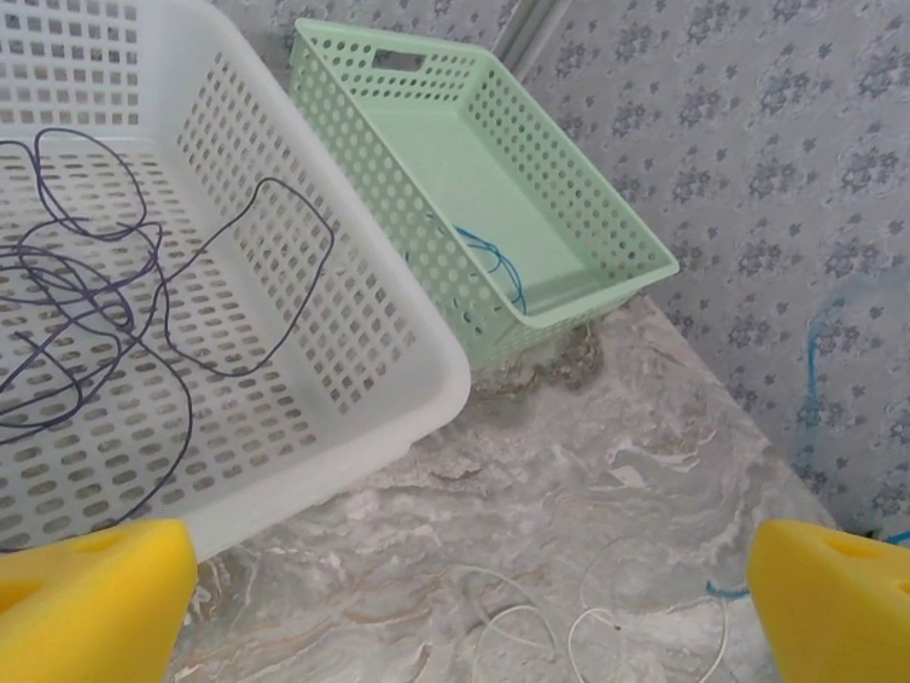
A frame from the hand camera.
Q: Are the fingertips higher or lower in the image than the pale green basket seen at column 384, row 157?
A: lower
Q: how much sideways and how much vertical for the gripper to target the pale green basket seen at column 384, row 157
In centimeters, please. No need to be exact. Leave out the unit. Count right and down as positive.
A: -6, -2
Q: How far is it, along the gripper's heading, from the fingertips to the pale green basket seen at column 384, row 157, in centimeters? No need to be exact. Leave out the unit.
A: 38
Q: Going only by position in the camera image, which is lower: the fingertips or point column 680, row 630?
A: point column 680, row 630
